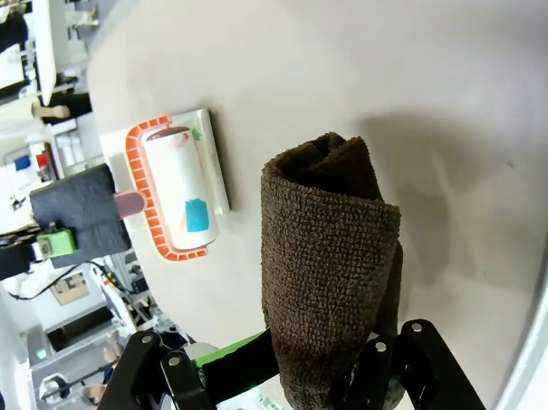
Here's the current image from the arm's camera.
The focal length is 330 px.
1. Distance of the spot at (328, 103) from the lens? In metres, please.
Along the camera's viewing axis, the spot at (328, 103) is 0.203m out.
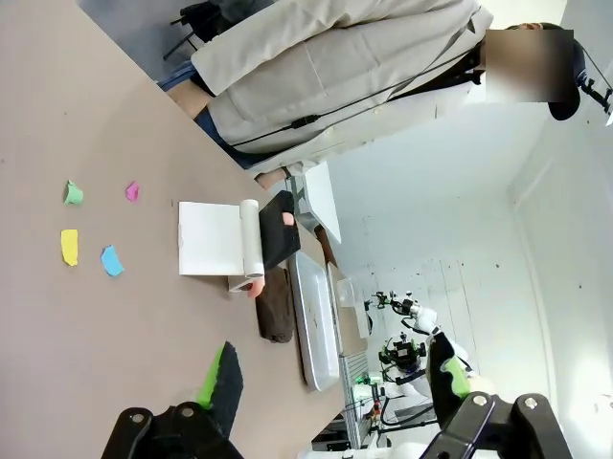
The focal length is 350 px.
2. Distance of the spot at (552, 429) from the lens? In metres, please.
Along the camera's viewing axis, the spot at (552, 429) is 0.061m out.
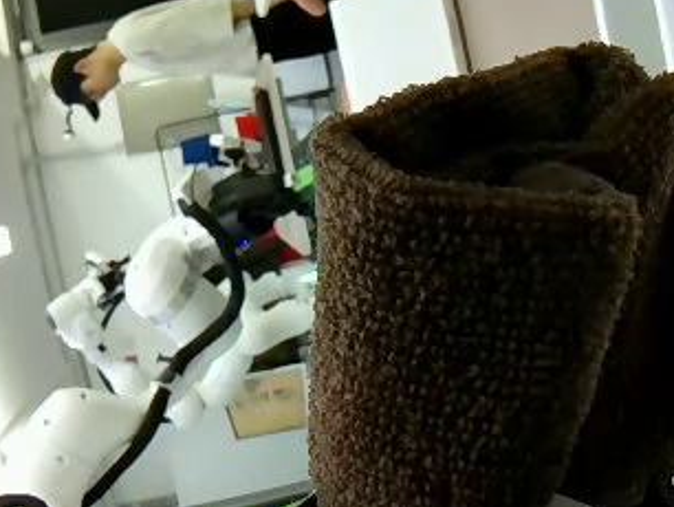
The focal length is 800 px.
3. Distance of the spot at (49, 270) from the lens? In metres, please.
Along the camera's viewing axis, the spot at (49, 270) is 5.804m out.
